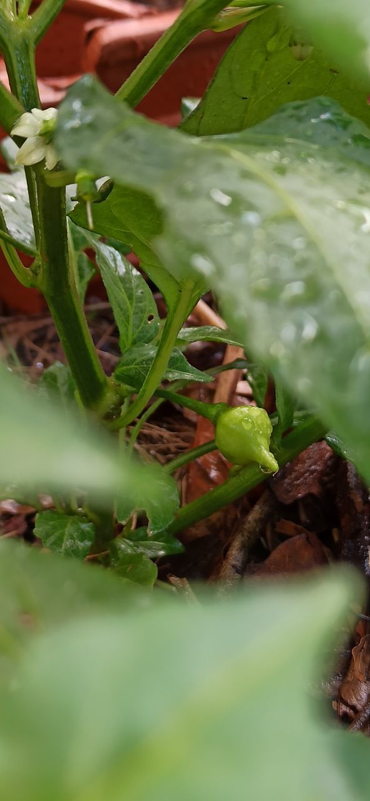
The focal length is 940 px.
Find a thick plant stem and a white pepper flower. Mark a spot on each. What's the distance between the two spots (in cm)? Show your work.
Thick plant stem: pixel (66, 297), depth ≈ 32.2 cm
White pepper flower: pixel (37, 137), depth ≈ 28.2 cm
Gap across the image ≈ 4.4 cm
Depth gap = 32.2 - 28.2 = 4.0 cm
Distance = sqrt(gap across the image^2 + depth gap^2) = sqrt(4.4^2 + 4.0^2) = 5.9 cm
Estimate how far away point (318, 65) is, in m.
0.300
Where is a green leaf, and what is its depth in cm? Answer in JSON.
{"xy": [128, 297], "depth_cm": 37.5}
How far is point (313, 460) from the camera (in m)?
0.432
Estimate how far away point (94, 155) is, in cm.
23.1
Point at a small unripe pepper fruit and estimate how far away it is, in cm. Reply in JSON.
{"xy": [245, 437], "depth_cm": 33.1}
